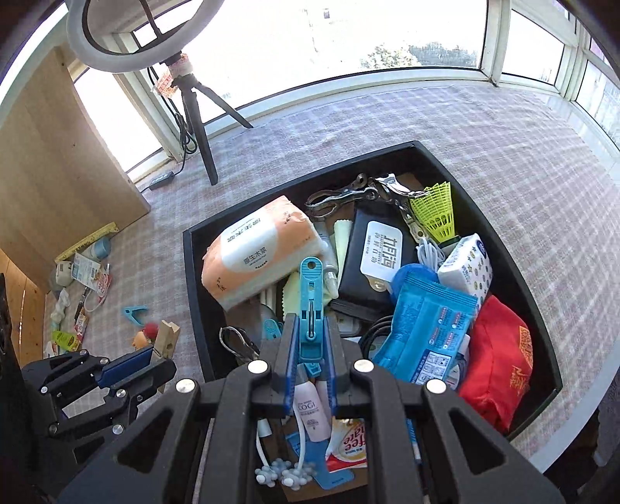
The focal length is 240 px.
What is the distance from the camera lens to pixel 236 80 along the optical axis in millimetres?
371

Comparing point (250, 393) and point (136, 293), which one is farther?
point (136, 293)

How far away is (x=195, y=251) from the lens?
0.252 metres

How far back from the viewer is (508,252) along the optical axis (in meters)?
0.180

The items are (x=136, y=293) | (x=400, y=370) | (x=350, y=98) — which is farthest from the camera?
(x=350, y=98)

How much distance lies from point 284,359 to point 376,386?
0.035 meters

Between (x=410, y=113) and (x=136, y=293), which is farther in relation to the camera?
(x=410, y=113)

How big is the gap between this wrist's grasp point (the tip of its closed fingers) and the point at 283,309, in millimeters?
87

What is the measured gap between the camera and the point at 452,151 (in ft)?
1.004

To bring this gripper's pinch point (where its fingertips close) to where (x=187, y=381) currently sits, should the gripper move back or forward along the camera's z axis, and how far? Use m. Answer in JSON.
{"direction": "back", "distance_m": 0.064}

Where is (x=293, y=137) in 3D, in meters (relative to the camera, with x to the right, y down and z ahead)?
(-0.030, -0.208, 0.372)

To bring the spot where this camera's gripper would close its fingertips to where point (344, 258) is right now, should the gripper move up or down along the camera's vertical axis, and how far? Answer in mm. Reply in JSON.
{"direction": "up", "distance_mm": 37}

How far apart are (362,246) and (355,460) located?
7.65 inches

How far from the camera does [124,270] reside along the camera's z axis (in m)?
0.321

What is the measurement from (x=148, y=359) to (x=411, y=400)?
0.531 feet

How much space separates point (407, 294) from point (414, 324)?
26 millimetres

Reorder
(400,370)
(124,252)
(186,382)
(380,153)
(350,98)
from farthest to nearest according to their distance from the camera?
(350,98)
(124,252)
(380,153)
(400,370)
(186,382)

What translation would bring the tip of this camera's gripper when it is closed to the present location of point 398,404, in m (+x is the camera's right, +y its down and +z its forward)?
(0.025, 0.007, -0.071)

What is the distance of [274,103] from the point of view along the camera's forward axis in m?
0.414

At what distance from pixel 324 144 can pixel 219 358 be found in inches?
13.05

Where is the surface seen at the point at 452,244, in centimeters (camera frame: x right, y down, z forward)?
(14.7, -1.5, 21.8)

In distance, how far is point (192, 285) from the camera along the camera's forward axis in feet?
0.747

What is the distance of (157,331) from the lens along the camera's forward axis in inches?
10.17

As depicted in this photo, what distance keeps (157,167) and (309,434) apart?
549 millimetres

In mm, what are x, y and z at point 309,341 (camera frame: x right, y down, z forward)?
(-1, 40, 111)

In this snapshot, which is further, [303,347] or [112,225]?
[112,225]

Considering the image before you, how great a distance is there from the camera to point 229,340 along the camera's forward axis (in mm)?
221
